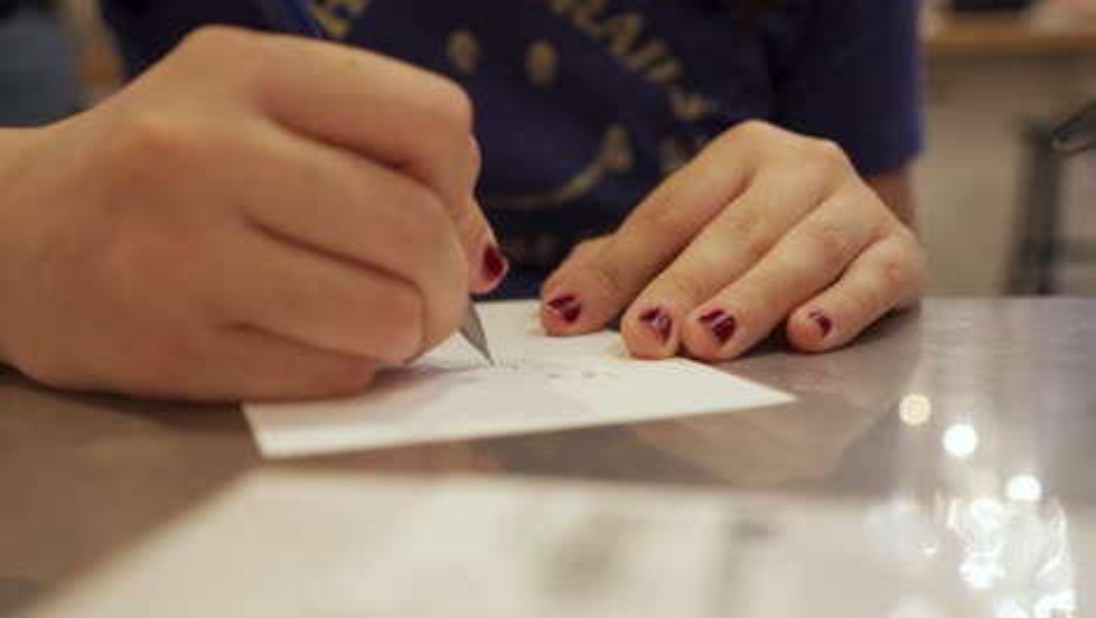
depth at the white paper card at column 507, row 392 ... 0.420 meters
